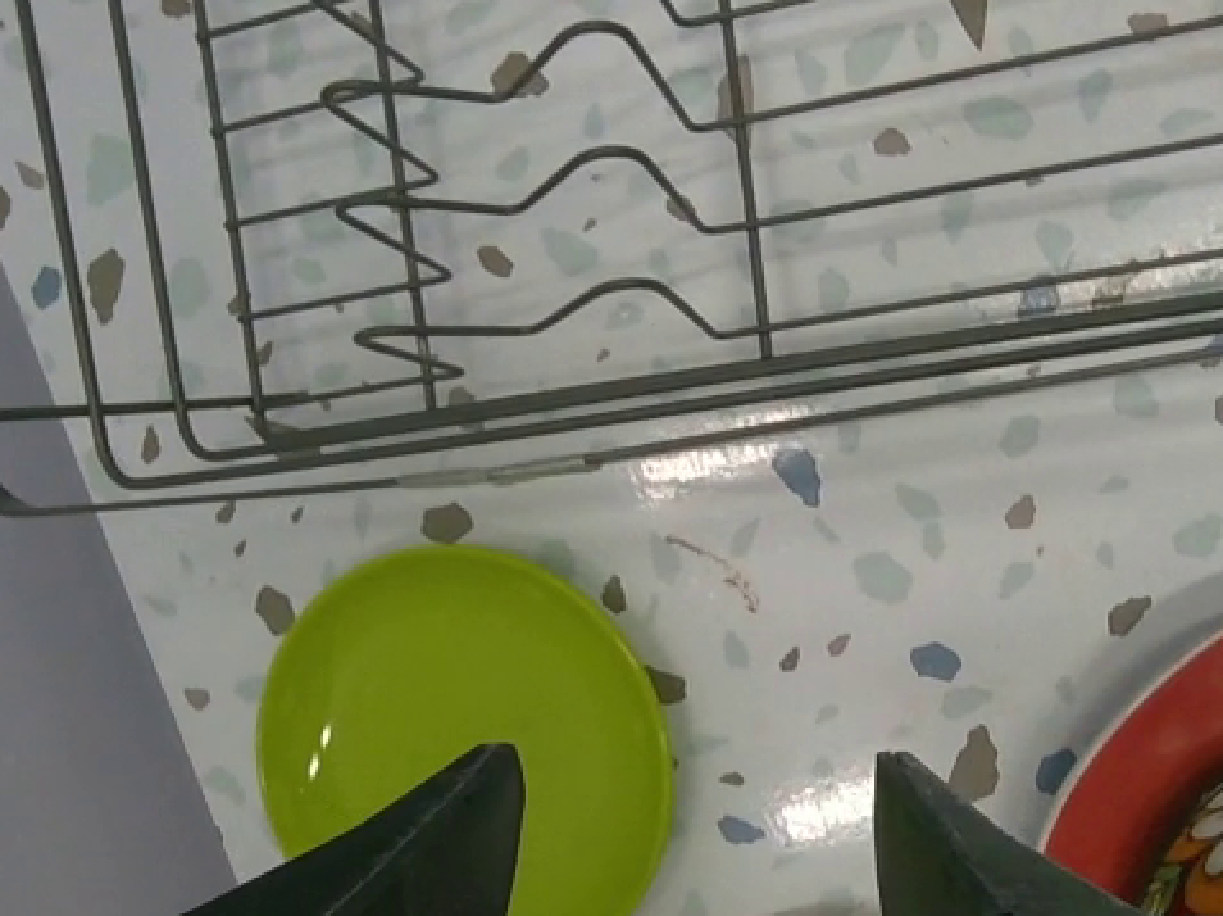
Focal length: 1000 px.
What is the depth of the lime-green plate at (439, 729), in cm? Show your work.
Physical span ≈ 15.0 cm
Edges: (286, 633), (659, 859)
Span in pixels = √((659 - 286)² + (859 - 633)²) = 436 px
Depth = focal length × physical span / span in pixels = 1000 × 15.0 / 436 = 34.4 cm
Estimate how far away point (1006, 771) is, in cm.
31.7
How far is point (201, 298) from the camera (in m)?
0.353
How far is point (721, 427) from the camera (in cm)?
32.3
